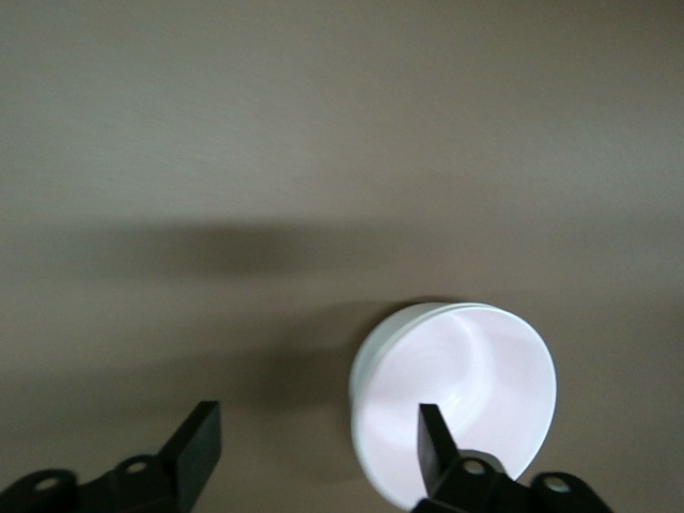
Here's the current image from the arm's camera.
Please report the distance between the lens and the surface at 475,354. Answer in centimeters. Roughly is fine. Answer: 26
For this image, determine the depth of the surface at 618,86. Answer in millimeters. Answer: 274
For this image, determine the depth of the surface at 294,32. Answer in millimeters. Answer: 214
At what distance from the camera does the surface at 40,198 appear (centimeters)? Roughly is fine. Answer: 20
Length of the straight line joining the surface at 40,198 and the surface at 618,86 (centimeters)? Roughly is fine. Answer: 35
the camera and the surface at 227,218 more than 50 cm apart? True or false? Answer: False
